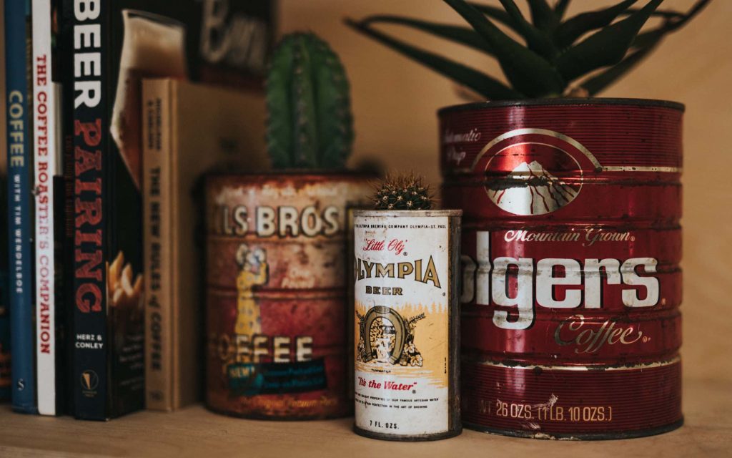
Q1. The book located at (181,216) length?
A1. ~0.184 meters

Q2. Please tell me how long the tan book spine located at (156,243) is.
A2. ~0.183 meters

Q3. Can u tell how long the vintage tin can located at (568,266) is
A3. ~0.169 meters

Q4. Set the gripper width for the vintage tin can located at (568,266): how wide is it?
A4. ~0.109 meters

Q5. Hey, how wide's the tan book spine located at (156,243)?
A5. ~0.015 meters

